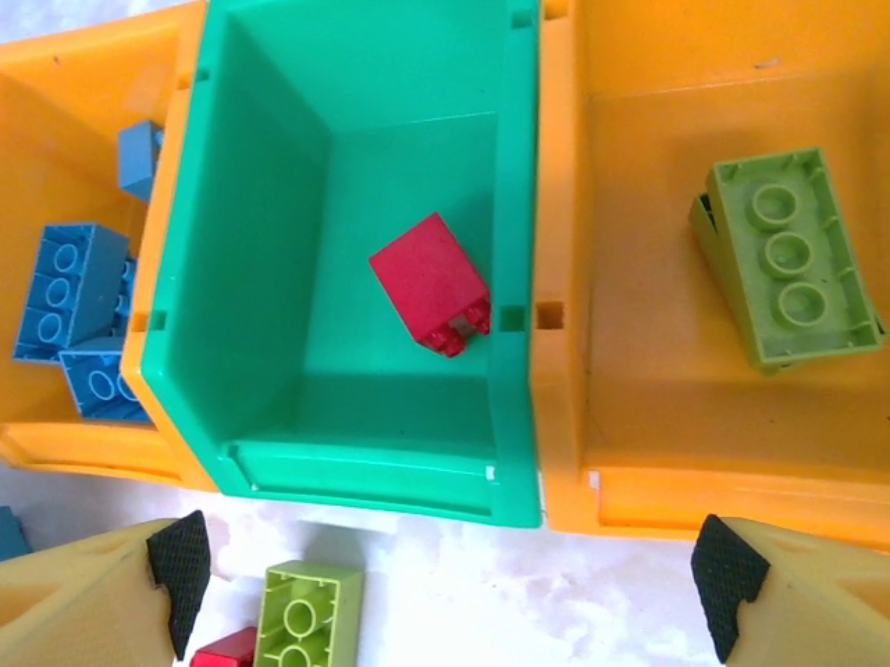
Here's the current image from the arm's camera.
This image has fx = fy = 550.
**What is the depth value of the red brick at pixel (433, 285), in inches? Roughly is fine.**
Approximately 8 inches

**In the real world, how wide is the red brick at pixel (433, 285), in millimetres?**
Approximately 32 millimetres

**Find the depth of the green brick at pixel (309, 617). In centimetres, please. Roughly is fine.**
Approximately 20 centimetres

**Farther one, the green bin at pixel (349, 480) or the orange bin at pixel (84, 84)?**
The orange bin

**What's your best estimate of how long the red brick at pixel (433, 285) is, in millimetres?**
Approximately 47 millimetres

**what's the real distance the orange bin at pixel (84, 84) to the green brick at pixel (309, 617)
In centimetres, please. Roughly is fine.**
Approximately 24 centimetres

